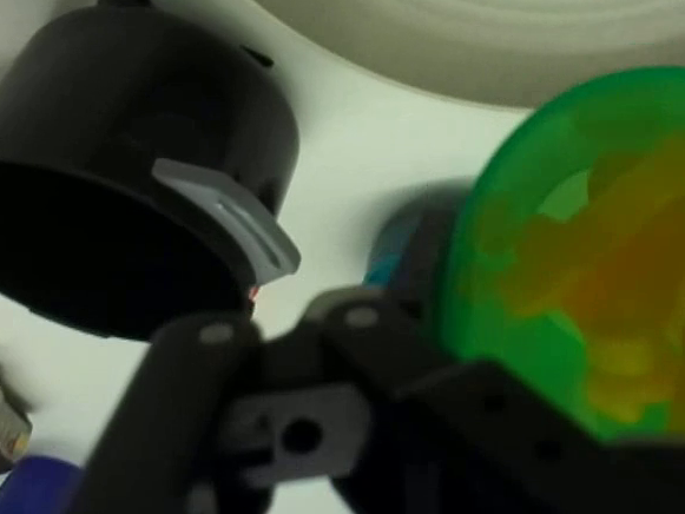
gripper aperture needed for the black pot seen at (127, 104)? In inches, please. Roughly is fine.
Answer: 4 inches
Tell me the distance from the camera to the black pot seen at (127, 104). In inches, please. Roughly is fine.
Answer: It's about 10 inches away.
